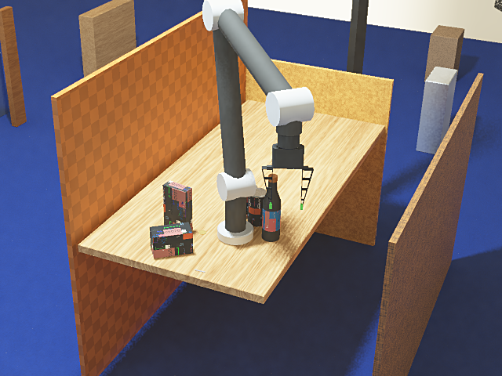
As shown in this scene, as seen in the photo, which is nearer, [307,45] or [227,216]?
[227,216]

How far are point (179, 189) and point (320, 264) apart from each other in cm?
121.1

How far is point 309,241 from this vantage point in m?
3.76

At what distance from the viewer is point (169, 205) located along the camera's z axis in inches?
103.22

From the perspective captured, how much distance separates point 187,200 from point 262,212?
0.26 meters

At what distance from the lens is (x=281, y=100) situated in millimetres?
2026

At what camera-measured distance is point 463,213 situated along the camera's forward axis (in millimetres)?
4020

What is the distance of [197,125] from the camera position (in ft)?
10.68

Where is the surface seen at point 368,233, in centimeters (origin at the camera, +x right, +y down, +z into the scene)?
(55.0, 21.5, 371.8)

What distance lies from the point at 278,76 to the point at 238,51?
0.609 ft

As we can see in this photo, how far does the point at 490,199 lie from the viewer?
4.15 meters

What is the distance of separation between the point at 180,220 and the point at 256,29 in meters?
4.24

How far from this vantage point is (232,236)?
2.57 metres

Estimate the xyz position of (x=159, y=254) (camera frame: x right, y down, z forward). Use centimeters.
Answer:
(-28.9, 20.9, 250.3)

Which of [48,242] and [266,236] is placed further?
[48,242]

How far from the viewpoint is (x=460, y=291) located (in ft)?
11.28

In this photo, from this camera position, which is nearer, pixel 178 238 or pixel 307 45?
pixel 178 238
